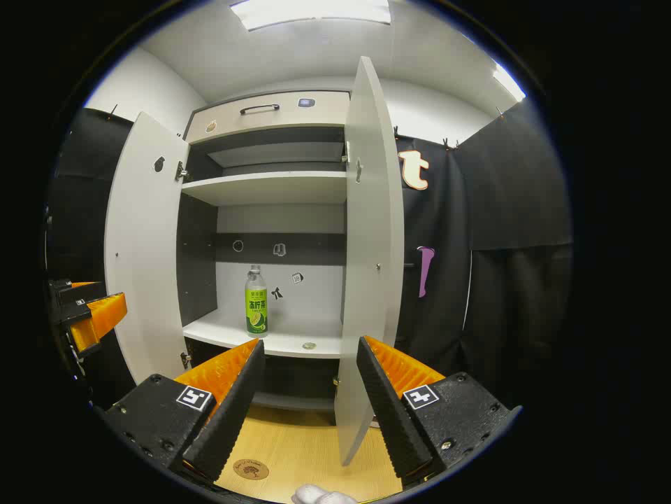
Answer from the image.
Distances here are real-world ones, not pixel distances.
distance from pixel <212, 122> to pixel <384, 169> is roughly 606 millimetres
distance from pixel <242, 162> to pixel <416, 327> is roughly 1148 millimetres
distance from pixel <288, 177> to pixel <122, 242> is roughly 413 millimetres
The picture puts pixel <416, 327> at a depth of 1013 millimetres.
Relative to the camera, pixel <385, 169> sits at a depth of 219 millimetres.
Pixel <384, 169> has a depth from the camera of 224 millimetres.
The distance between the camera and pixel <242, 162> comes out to 713 millimetres.
